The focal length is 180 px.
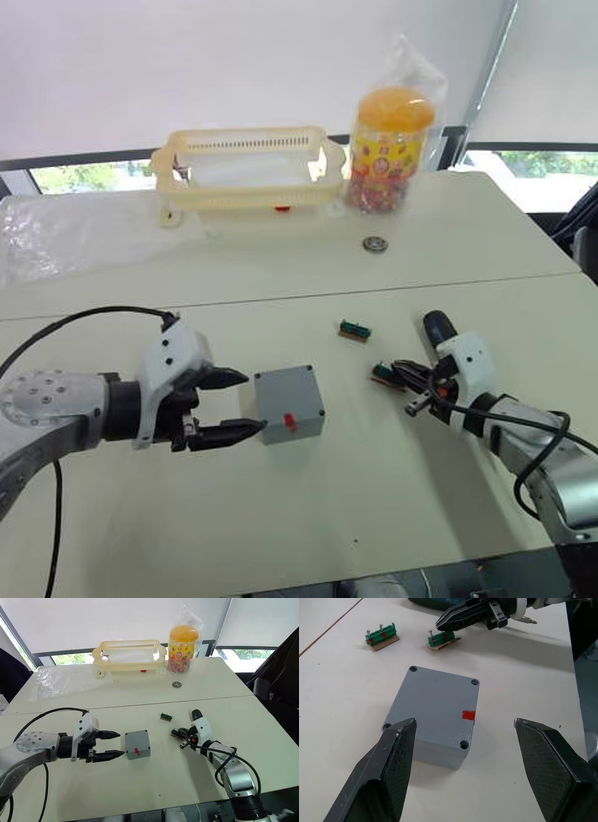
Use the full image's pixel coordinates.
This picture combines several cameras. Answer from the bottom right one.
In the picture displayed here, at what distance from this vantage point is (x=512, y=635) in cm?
32.0

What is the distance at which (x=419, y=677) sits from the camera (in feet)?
0.577

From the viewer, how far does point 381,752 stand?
0.207 ft

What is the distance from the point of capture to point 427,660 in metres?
0.266

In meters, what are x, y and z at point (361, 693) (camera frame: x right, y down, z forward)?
(-0.109, -0.021, 0.228)

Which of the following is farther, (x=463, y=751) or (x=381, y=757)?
(x=463, y=751)

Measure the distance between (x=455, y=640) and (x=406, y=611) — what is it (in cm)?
11.8

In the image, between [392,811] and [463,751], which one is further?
[463,751]

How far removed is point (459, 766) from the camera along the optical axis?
6.87 inches

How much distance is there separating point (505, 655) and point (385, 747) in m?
0.269

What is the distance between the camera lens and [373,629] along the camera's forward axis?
0.972ft

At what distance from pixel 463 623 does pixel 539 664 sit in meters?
0.134

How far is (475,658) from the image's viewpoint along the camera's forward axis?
10.95 inches

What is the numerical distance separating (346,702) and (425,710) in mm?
122

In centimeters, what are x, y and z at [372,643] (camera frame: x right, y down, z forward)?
(-11.1, -9.6, 26.5)

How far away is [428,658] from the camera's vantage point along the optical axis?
268 millimetres

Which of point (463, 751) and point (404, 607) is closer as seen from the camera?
point (463, 751)

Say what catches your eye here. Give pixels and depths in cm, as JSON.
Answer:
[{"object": "lid", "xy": [435, 696], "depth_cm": 16.5}]
